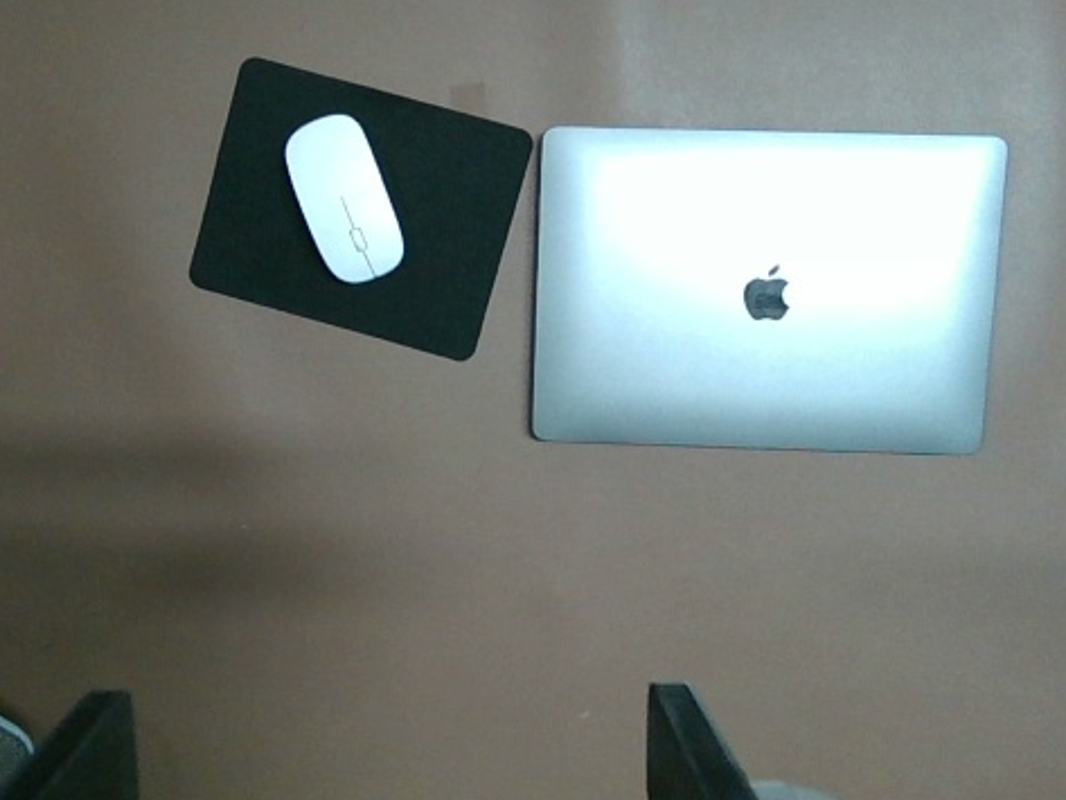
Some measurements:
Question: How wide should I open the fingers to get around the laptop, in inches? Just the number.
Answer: 8.2

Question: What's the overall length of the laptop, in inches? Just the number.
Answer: 11.9

